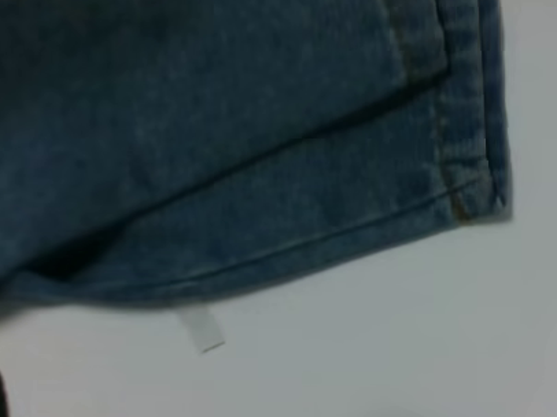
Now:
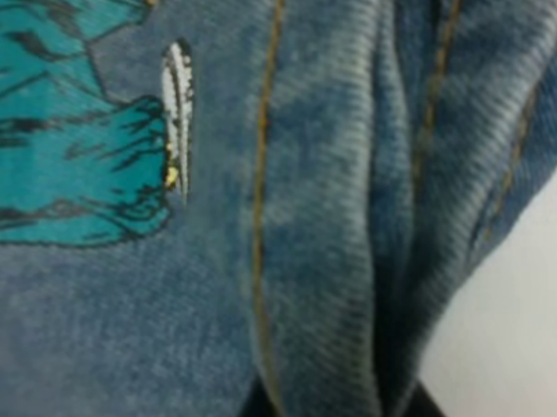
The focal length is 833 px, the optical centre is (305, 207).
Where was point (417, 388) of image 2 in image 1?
on the gripper
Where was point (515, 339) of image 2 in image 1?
out of view
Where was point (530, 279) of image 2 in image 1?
out of view
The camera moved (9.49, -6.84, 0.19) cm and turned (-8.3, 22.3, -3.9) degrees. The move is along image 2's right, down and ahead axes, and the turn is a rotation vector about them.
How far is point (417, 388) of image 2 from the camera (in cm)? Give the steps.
Same point in image 1: it moves with the camera, so can't triangulate
Depth by eye ≈ 10.5 cm
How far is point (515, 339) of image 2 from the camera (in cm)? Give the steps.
Same point in image 1: out of view, so can't triangulate
Depth by eye ≈ 43.6 cm
